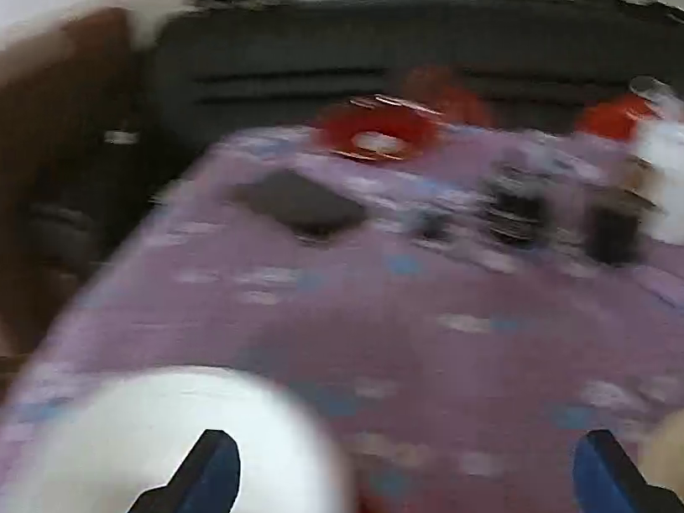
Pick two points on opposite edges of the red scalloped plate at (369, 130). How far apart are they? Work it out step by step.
Actual size ≈ 15.4 cm
Edges: (319, 130), (438, 130)
Size in the image = 438 − 319 = 119 px
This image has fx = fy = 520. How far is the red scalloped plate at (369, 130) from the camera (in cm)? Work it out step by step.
Distance from the camera = focal length × actual size ÷ size in the image = 520 × 15.4 ÷ 119 = 67.3 cm
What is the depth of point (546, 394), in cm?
33.0
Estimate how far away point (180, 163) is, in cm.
146.4
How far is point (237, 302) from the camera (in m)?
0.398
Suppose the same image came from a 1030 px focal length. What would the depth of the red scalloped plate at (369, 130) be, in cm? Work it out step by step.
Distance from the camera = focal length × actual size ÷ size in the image = 1030 × 15.4 ÷ 119 = 133.3 cm
